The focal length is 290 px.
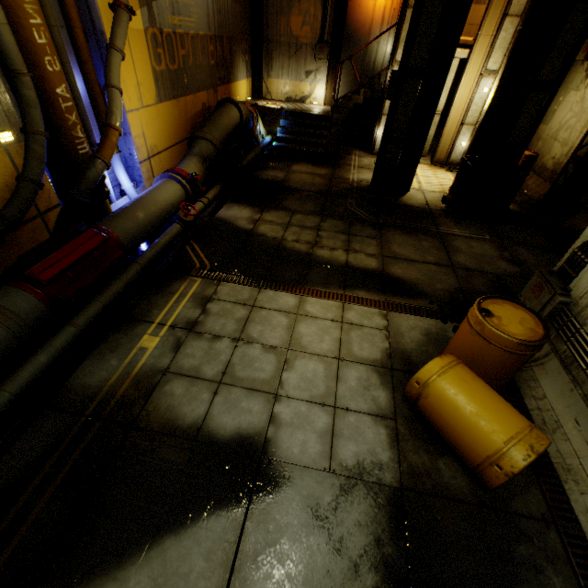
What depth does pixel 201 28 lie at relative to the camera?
343 inches

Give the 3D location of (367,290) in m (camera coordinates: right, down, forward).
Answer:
(1.38, -0.06, 5.48)

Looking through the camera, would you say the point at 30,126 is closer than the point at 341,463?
No

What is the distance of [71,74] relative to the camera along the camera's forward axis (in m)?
5.06

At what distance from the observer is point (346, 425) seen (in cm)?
351

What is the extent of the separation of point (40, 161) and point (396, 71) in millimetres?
7974

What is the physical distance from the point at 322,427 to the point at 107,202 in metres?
5.94

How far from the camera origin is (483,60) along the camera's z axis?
9758 millimetres

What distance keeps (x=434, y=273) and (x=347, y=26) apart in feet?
39.3

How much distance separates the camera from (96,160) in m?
5.09

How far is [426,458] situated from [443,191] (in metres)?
8.98

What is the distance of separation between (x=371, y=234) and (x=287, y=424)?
510cm

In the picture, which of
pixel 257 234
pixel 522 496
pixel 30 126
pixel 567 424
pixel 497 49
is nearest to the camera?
pixel 522 496

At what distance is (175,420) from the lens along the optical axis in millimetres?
3410

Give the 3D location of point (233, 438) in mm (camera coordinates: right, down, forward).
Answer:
(-676, 1626, 3303)

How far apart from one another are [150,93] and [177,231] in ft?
12.3

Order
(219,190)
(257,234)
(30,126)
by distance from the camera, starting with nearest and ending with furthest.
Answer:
(30,126)
(257,234)
(219,190)

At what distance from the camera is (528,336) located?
3.21m

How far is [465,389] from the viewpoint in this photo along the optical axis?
3.11 metres

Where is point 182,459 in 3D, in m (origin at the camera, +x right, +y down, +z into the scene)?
(-1.18, 1.75, 3.10)

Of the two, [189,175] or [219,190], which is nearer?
[189,175]

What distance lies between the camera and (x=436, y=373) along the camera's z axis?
129 inches

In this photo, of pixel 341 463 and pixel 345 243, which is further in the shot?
pixel 345 243
